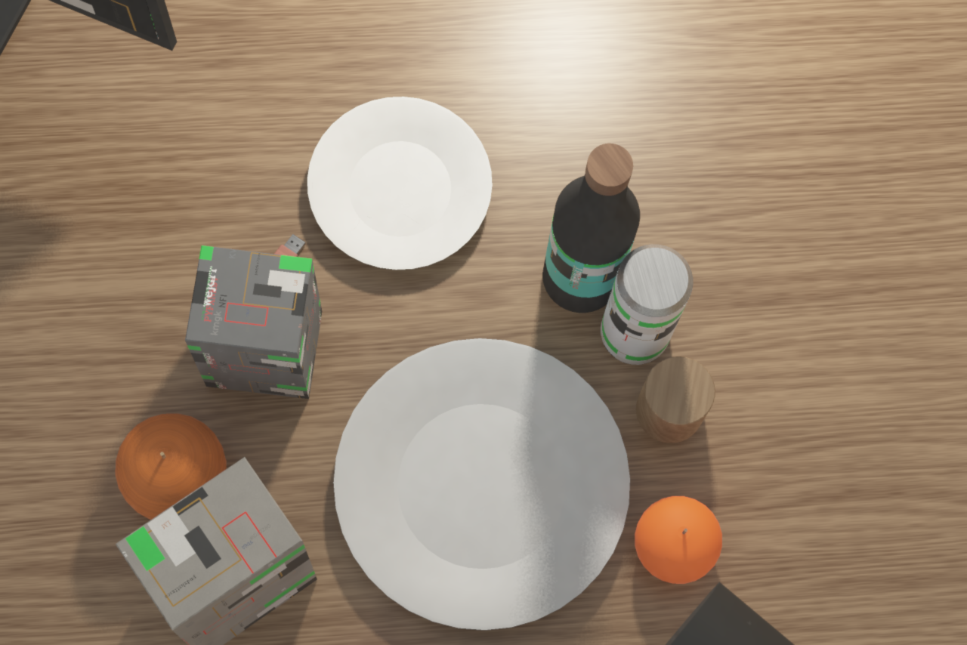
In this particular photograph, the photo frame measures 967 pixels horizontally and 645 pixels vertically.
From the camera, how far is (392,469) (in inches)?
52.94

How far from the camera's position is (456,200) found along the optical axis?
4.611 ft

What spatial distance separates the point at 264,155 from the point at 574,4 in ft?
0.913

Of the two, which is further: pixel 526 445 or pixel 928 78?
pixel 928 78

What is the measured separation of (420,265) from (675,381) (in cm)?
21.5

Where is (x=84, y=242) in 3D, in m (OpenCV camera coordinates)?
(-0.306, -0.062, 1.394)

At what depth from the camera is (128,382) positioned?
136.4 centimetres

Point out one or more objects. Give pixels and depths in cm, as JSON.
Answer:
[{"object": "can", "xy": [646, 303], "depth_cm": 125.3}]

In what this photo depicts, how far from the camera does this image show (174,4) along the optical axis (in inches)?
57.25

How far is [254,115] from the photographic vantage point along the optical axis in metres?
1.429

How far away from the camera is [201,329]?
4.087 ft

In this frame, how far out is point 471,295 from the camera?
4.565ft

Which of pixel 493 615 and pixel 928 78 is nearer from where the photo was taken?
pixel 493 615

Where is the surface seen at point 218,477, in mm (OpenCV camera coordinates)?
(-172, 101, 1177)

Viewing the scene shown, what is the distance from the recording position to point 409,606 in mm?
1301

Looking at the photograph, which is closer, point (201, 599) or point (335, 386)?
point (201, 599)

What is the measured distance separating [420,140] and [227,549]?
1.319 feet

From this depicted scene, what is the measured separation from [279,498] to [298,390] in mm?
80
